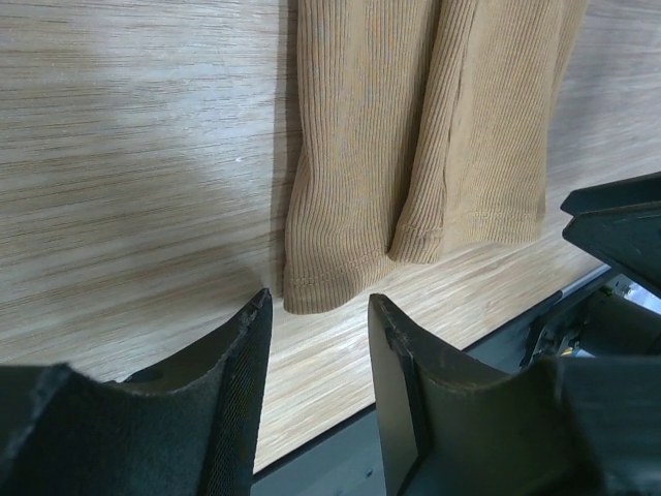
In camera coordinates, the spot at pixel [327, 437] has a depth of 21.9 centimeters.
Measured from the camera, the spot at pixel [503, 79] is 16.7 centimeters away.
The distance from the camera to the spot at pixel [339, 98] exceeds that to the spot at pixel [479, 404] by 7.9 centimeters.
